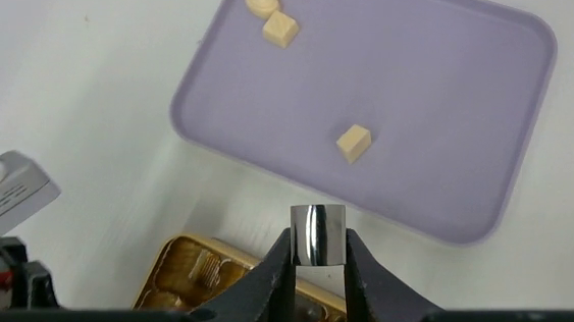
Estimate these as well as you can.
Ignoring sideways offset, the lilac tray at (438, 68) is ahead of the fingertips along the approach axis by 0.230m.
